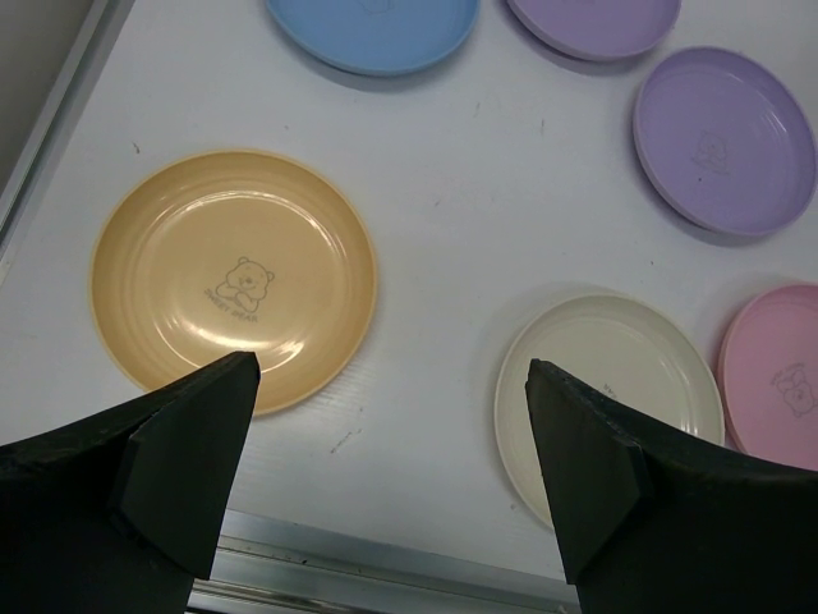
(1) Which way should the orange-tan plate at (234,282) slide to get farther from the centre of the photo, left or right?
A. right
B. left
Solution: B. left
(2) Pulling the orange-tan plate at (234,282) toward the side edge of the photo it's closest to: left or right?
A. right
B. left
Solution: B. left
